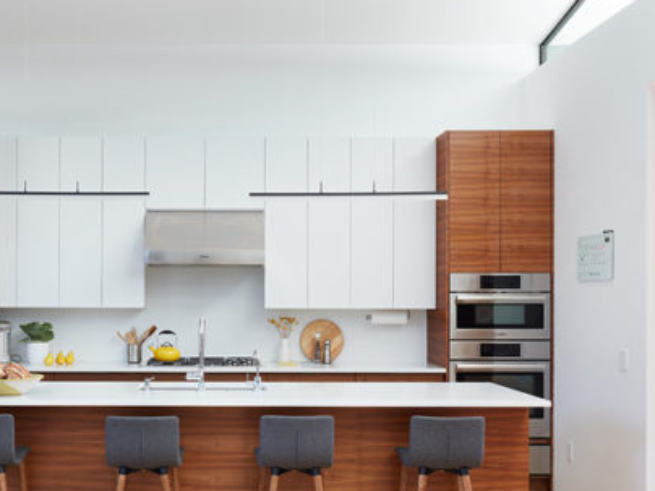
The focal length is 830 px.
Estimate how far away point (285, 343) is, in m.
6.504
